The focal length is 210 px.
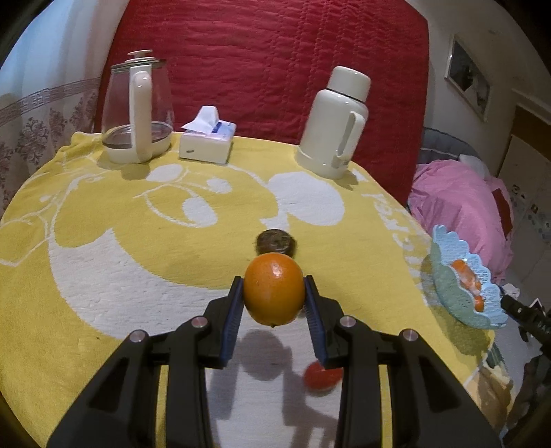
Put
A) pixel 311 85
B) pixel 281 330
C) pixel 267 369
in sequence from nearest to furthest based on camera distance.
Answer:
pixel 267 369 → pixel 281 330 → pixel 311 85

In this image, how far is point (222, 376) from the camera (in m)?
0.122

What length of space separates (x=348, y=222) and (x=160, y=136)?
1.177 ft

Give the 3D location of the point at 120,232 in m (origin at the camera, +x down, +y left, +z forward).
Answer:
(0.005, 0.172, 0.193)

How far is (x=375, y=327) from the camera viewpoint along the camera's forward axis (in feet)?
0.594

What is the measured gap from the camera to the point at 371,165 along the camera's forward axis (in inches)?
39.51

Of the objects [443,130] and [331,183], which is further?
[443,130]

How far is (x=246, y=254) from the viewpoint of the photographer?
221 mm

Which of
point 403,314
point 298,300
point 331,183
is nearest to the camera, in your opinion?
point 298,300

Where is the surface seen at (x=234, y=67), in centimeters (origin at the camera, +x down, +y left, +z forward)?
(-66.0, 16.3, 68.0)

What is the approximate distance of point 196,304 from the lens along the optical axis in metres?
0.163

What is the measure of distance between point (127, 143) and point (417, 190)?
1520 millimetres

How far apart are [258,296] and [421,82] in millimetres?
1508

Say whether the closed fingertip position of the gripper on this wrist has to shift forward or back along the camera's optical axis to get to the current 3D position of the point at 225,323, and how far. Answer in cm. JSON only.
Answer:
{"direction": "back", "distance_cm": 5.2}

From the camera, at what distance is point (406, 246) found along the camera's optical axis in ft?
1.019

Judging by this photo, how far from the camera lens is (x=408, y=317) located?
0.644ft

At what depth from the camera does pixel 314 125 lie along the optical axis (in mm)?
400

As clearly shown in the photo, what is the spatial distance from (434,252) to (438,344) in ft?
0.418

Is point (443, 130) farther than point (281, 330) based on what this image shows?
Yes

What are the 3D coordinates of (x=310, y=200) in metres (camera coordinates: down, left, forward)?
(-0.044, -0.059, 0.336)

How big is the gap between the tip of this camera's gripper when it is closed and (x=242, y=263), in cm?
8.7

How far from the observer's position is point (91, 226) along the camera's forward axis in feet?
0.596

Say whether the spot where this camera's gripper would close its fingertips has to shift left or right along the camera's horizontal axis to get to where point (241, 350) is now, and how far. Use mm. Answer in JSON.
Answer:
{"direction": "left", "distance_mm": 24}

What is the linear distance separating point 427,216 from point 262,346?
1.342 meters

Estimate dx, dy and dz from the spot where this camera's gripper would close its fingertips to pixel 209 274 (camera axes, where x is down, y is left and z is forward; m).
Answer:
(0.010, 0.060, 0.060)

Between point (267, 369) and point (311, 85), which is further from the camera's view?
point (311, 85)

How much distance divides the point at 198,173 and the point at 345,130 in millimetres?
286
